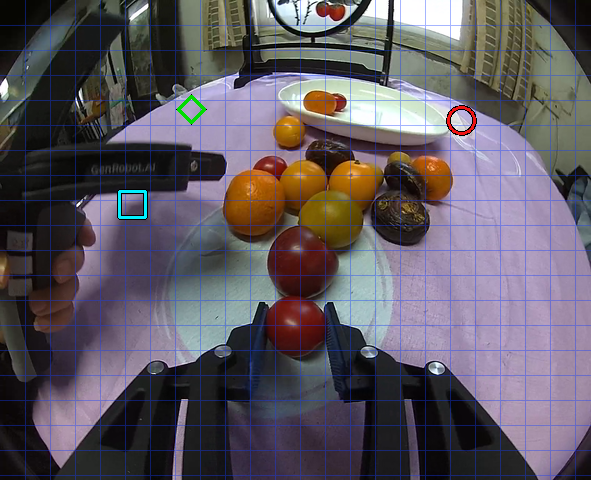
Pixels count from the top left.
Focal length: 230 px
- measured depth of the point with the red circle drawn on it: 30 cm
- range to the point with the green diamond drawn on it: 35 cm
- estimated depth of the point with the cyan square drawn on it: 20 cm
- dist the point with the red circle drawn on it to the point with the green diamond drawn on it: 53 cm
